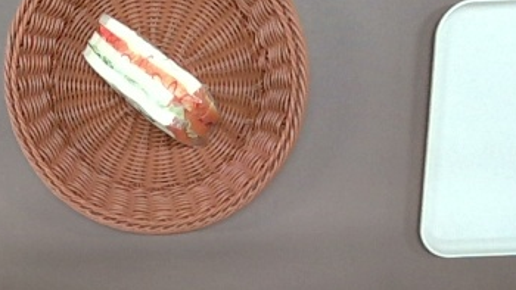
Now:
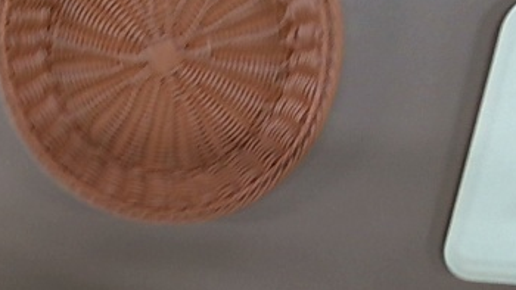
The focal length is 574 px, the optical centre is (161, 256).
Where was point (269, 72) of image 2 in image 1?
[246, 92]
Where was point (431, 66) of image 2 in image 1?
[383, 74]
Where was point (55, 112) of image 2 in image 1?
[61, 145]
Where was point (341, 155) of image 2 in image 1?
[318, 158]
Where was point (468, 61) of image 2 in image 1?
[413, 66]
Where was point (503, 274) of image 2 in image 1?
[475, 250]
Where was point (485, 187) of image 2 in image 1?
[446, 173]
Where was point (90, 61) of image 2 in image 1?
[89, 97]
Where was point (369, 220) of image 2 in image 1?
[350, 214]
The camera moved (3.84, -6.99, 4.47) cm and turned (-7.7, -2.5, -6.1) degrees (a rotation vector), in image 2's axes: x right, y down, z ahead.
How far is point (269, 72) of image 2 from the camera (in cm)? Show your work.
In image 1: (246, 92)
Lens distortion: small
Without the rotation = (246, 92) rotated by (7.7, 2.5, 6.1) degrees = (299, 15)
Parallax in y = 15 − 72 = -57 px
Pixels from centre = 15 − 256 = -241 px
Depth = (focal length × move down − pixels from centre × move ahead) ÷ parallax = (574 × (-6.99) − (-241) × 4.47) ÷ (-57) = (-4012.26 − (-1077.27)) ÷ (-57) = -2934.99 ÷ (-57) = 51.5 cm
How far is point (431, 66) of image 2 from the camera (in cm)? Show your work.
In image 1: (383, 74)
Lens distortion: small
Without the rotation = (383, 74) rotated by (7.7, 2.5, 6.1) degrees = (449, 9)
Parallax in y = 9 − 66 = -57 px
Pixels from centre = 9 − 256 = -247 px
Depth = (focal length × move down − pixels from centre × move ahead) ÷ parallax = (574 × (-6.99) − (-247) × 4.47) ÷ (-57) = (-4012.26 − (-1104.09)) ÷ (-57) = -2908.17 ÷ (-57) = 51.0 cm
